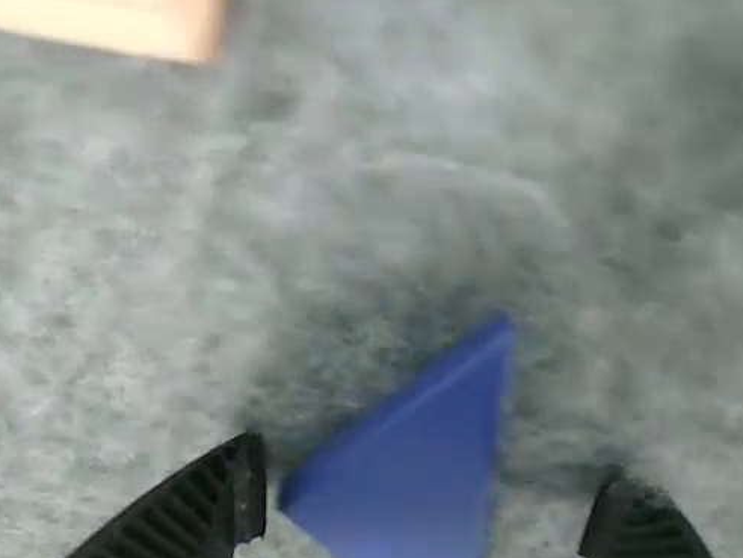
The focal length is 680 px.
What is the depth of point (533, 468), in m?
0.119
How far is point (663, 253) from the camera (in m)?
0.100
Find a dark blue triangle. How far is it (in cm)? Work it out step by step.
Location: (420, 475)
Edges: (315, 450), (489, 482)
Span in pixels = √((489 - 315)² + (482 - 450)²) = 177 px
Real span ≈ 2.9 cm
Distance = focal length × real span / span in pixels = 680 × 2.9 / 177 = 11.1 cm
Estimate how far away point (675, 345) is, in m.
0.107
